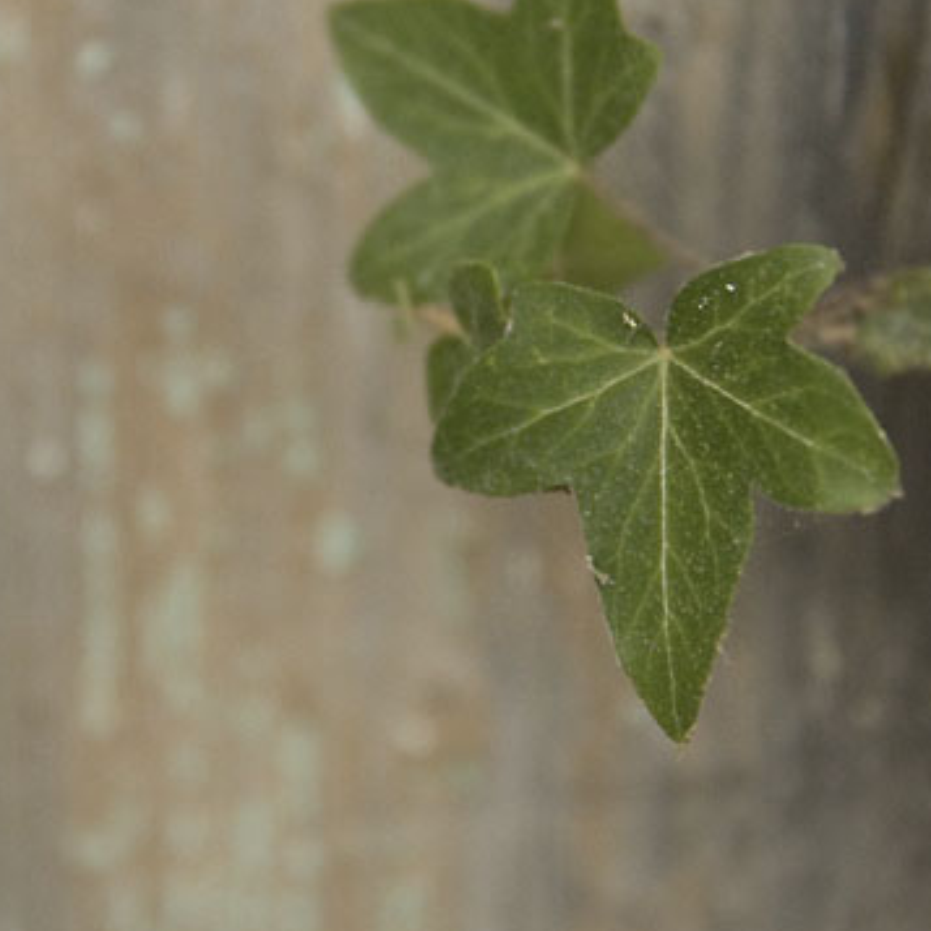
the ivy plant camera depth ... 19.2 centimetres
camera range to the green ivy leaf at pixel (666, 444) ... 19.5 centimetres
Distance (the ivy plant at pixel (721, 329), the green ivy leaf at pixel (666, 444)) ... 1.1 centimetres
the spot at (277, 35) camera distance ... 23.4 centimetres
